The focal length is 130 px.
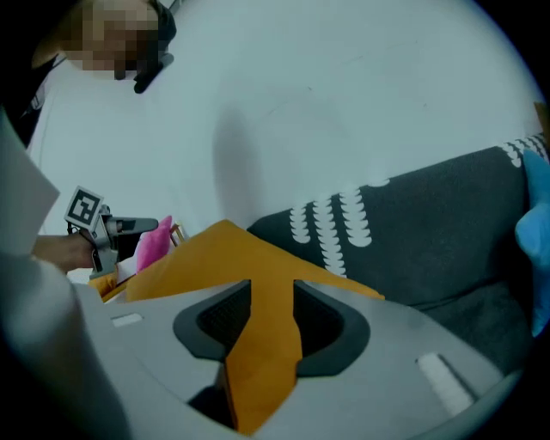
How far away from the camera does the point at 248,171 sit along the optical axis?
416 mm

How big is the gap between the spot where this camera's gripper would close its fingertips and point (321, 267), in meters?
0.23

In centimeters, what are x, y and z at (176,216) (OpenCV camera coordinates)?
(-68.0, -1.0, 78.0)

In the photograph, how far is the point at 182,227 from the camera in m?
0.76

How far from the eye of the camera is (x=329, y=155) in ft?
0.92

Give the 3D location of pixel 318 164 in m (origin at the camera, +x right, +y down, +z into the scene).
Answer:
(0.109, -0.134, 0.301)

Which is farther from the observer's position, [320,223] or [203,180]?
[203,180]

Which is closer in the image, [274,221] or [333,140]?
[333,140]

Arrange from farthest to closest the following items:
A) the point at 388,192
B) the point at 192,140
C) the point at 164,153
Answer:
1. the point at 164,153
2. the point at 192,140
3. the point at 388,192

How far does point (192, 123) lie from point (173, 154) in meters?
0.29

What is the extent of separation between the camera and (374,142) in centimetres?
21.7

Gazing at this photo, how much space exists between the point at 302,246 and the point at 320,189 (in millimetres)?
152

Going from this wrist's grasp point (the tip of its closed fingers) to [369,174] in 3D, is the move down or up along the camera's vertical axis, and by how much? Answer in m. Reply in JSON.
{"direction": "up", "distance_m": 0.154}

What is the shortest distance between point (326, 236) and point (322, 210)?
5.9 centimetres

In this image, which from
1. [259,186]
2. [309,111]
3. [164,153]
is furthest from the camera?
[164,153]

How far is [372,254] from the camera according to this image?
22.1 centimetres

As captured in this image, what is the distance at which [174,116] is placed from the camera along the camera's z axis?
1.684 feet

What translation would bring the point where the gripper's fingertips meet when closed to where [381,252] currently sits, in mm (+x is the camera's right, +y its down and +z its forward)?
(219, 14, 103)

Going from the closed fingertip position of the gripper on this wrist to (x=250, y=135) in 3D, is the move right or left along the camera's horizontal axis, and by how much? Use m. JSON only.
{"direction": "left", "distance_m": 0.068}

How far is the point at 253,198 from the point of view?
44.7cm

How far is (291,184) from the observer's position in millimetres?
358

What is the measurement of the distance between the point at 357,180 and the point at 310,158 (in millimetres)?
126

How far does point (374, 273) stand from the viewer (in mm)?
219

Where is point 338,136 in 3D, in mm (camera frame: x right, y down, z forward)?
(146, -189, 252)

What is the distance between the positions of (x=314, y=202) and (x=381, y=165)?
6.94 inches

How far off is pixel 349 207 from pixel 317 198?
100 mm

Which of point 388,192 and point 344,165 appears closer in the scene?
point 388,192
